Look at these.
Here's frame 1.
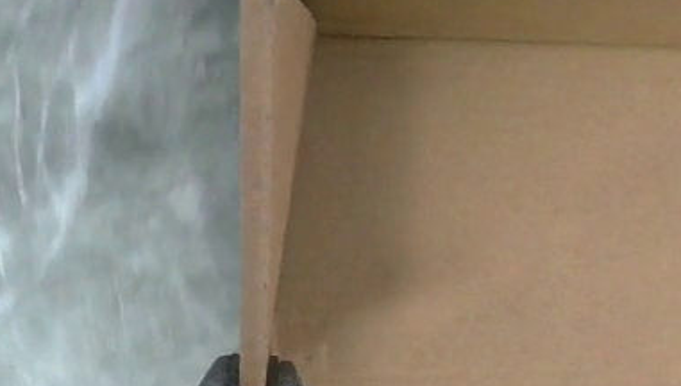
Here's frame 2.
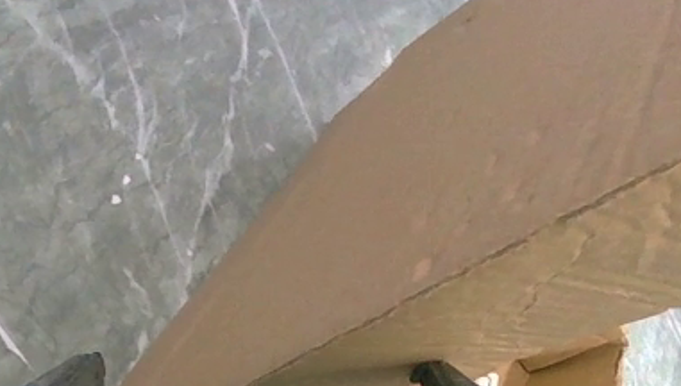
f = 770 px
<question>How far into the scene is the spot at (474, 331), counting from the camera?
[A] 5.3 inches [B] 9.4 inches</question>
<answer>[A] 5.3 inches</answer>
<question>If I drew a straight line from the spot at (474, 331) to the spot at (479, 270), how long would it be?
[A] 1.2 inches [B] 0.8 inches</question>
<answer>[B] 0.8 inches</answer>
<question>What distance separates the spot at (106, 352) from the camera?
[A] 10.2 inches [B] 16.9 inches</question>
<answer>[A] 10.2 inches</answer>
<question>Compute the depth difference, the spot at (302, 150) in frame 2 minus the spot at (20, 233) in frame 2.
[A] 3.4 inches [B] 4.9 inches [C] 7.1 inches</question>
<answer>[B] 4.9 inches</answer>
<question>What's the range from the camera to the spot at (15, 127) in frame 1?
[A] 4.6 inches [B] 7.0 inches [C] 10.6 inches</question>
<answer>[B] 7.0 inches</answer>
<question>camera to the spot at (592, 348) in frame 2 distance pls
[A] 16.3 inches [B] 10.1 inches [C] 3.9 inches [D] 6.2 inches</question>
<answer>[A] 16.3 inches</answer>
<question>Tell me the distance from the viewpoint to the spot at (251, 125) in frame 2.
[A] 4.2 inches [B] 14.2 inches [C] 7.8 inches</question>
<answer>[B] 14.2 inches</answer>
